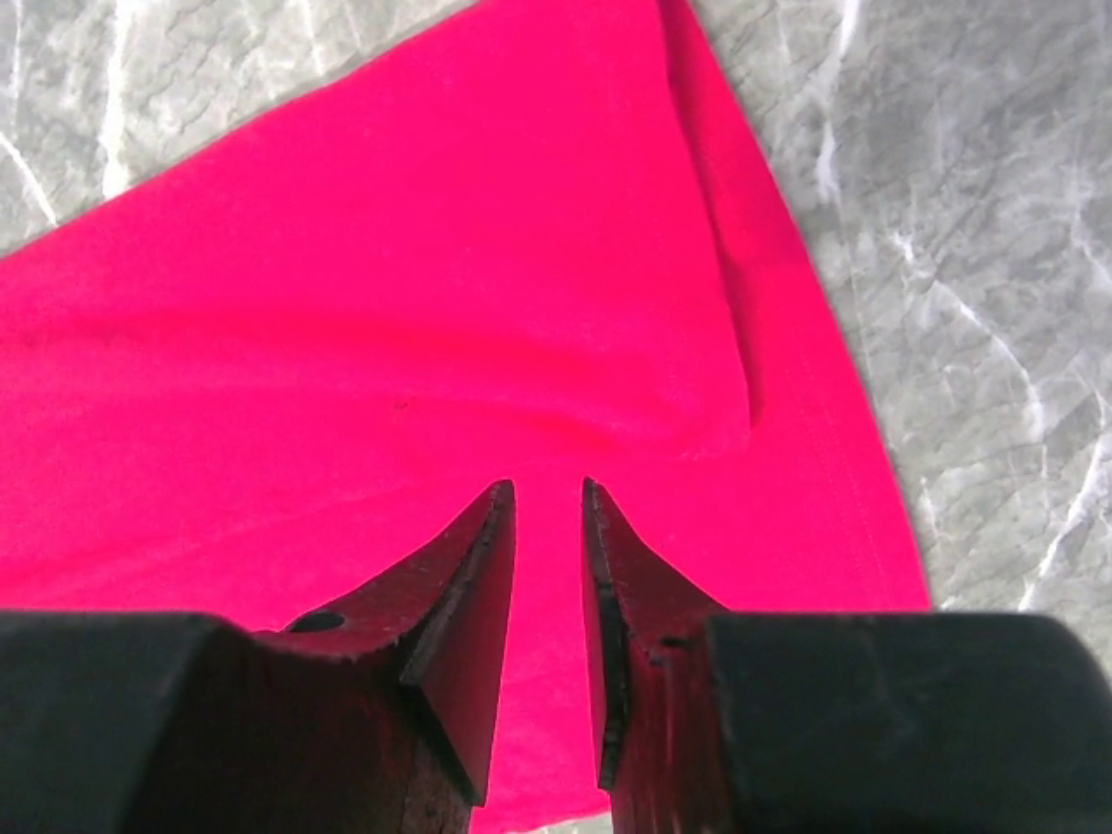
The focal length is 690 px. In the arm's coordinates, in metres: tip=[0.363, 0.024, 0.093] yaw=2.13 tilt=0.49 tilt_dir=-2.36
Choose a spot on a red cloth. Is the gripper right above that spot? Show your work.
Red cloth: at (492, 259)
Where the gripper would land: (585, 376)
Offset right in the image ~ -0.030 m
Offset up in the image ~ 0.037 m
Image right, in the arm's axes = (cos(yaw), sin(yaw)) = (cos(2.13), sin(2.13)) = (-0.531, 0.848)
Image up, in the arm's axes = (-sin(yaw), cos(yaw)) = (-0.848, -0.531)
Move = offset right * image right + offset up * image up = -0.030 * (-0.531, 0.848) + 0.037 * (-0.848, -0.531) = (-0.015, -0.045) m
New position = tip + move = (0.363, 0.024) + (-0.015, -0.045) = (0.348, -0.021) m
Distance to move = sqrt((-0.015)**2 + (-0.045)**2) = 0.047 m
Lined up (within 0.02 m)? 0.047 >= 0.02, so no
